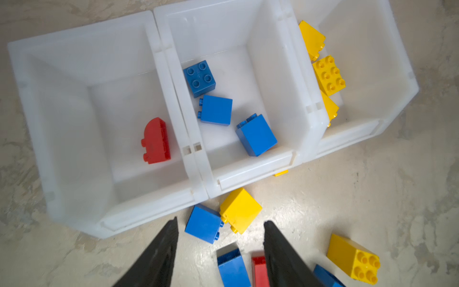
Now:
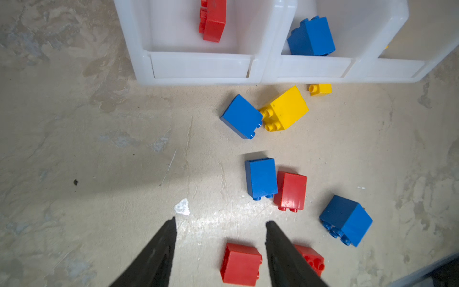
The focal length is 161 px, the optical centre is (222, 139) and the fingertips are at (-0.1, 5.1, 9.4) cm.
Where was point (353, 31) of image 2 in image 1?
[288, 125]
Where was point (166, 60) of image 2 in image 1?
[117, 221]
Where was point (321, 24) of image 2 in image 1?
[258, 124]
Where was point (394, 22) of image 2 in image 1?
[316, 128]
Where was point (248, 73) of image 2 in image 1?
[194, 198]
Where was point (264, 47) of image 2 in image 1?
[195, 187]
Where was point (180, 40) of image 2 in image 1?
[137, 169]
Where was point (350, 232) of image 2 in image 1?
out of view
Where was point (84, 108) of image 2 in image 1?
[71, 253]
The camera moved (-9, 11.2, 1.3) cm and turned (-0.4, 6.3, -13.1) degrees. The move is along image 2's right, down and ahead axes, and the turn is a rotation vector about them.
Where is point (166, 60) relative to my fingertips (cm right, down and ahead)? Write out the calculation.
Same point in image 1: (117, 221)
Lens distortion: small, but non-square pixels can throw off triangulation
Depth ≈ 13.9 cm
Right of the camera ≈ -4.8 cm
Down from the camera ≈ -6.3 cm
From the fingertips = (right, down, depth) − fingertips = (-4.8, -6.3, 13.9) − (-0.1, 5.1, 9.4) = (-4.7, -11.4, 4.5) cm
Is that point where the fingertips would close? no
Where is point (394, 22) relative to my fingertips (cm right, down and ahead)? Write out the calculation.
Same point in image 1: (316, 128)
Lens distortion: small
Without the rotation = (316, 128) rotated by (0.4, -6.3, 13.1) degrees = (294, 146)
Parallax in y = 146 − 22 = 124 px
Pixels from centre = 146 − 139 = 7 px
Depth = (focal length × move down − pixels from centre × move ahead) / parallax = (161 × 11.2 − 7 × 1.3) / 124 = (1803.2 − 9.1) / 124 = 1794.1 / 124 = 14.5 cm
Right of the camera ≈ 15.6 cm
Down from the camera ≈ -9.8 cm
From the fingertips = (right, down, depth) − fingertips = (15.6, -9.8, 14.5) − (-0.1, 5.1, 9.4) = (15.7, -14.9, 5.1) cm
Is that point where the fingertips would close? no
